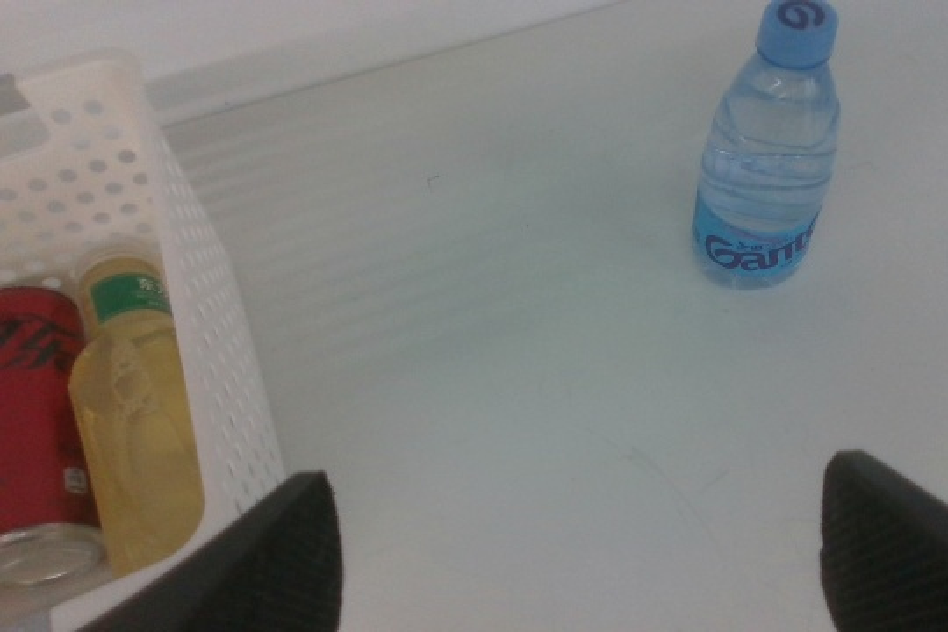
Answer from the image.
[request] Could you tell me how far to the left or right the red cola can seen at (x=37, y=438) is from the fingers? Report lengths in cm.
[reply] 22.7cm left or so.
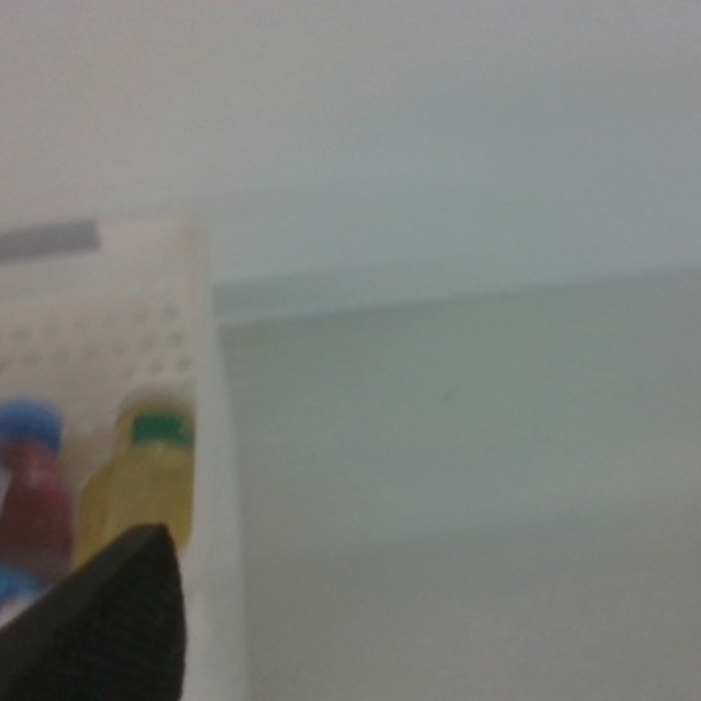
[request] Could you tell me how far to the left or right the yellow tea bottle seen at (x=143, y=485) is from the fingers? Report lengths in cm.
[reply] 13.5cm left or so.
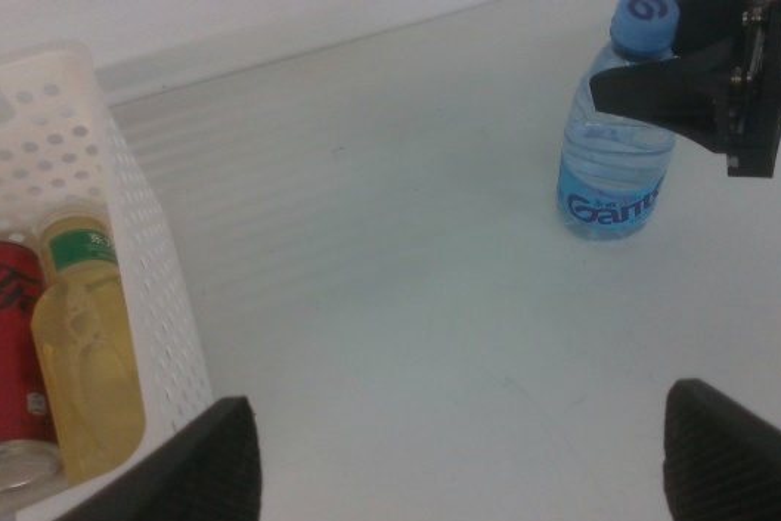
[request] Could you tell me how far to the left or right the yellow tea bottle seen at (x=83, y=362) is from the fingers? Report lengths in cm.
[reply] 18.6cm left or so.
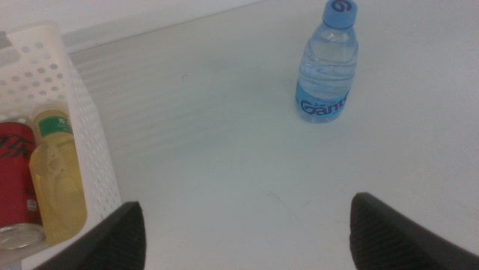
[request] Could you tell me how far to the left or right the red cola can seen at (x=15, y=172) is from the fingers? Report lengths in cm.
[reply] 23.2cm left or so.
